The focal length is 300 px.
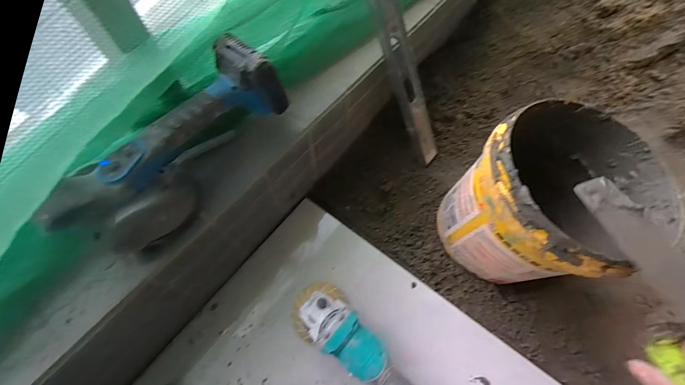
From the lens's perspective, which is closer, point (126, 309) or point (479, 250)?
point (126, 309)

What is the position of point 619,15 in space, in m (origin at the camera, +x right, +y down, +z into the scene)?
(0.683, -0.437, 0.739)

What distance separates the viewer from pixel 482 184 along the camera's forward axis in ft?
1.441

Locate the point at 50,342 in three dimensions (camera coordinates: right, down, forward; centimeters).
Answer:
(-33.6, 17.3, 35.1)

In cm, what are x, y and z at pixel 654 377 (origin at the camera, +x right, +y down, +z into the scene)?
(35.0, 20.7, 33.8)

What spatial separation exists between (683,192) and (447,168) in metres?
0.566

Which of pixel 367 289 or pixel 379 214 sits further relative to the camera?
pixel 379 214

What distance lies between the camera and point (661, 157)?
72.1 cm

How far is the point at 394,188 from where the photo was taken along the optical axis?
24.86 inches

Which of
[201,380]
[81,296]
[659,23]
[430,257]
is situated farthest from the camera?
[659,23]

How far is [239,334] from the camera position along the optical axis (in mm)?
503

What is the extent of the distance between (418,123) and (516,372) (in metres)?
0.466

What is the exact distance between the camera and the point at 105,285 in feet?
1.216

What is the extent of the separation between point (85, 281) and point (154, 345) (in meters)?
0.167

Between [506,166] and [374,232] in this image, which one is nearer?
[506,166]

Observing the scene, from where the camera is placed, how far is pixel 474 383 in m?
0.475

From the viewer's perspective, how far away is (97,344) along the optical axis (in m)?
0.355

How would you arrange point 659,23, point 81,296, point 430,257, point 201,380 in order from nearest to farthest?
1. point 81,296
2. point 201,380
3. point 430,257
4. point 659,23

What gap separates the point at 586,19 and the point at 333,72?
0.710 meters

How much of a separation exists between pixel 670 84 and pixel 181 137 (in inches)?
41.86

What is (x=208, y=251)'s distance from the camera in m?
0.441

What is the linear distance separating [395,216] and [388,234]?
0.041 m

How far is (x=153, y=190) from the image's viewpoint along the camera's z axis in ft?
1.187
